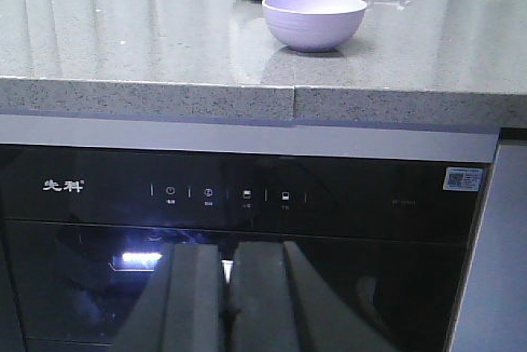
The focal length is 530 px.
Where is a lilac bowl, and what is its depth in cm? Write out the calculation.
Location: (307, 22)
Endpoints: (266, 22), (360, 22)
Size in pixels = 360 - 266 = 94 px
Real size ≈ 11.7 cm
Distance = focal length × real size / size in pixels = 530 × 11.7 / 94 = 66.0 cm
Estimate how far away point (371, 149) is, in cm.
61.2
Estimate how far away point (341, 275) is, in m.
0.689
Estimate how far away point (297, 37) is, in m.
0.669
